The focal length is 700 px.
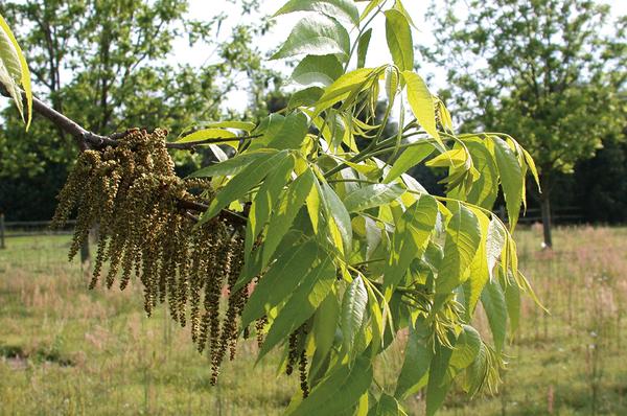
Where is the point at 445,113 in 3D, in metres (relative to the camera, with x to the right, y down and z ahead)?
(0.25, -0.18, 1.34)

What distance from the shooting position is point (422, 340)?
4.16 ft

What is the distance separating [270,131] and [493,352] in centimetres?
68

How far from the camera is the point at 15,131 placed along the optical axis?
12391 millimetres

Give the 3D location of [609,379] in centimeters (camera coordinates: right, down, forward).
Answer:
(249, 145, 591)

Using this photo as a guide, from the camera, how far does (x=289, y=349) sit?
1236mm

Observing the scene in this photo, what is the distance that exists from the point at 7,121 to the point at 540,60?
13054 mm

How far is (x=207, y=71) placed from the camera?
1279cm

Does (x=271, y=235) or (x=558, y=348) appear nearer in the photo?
(x=271, y=235)

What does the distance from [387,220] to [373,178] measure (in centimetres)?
9

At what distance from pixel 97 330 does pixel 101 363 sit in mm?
722

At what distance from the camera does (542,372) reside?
20.5ft

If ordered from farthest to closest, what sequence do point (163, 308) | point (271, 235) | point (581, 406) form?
point (163, 308) > point (581, 406) > point (271, 235)

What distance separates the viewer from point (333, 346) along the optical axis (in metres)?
1.27

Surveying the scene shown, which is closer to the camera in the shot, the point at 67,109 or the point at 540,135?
the point at 67,109

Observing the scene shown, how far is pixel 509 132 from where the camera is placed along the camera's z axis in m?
17.0

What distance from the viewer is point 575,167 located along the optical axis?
30.1 meters

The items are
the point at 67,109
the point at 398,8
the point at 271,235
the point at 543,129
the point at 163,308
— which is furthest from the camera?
the point at 543,129

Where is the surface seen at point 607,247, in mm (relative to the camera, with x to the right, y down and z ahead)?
(6015, 801, 14375)

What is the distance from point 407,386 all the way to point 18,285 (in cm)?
1031

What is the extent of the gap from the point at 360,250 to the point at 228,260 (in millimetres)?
255

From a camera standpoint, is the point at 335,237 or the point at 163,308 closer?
the point at 335,237

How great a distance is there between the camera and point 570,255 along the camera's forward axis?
555 inches
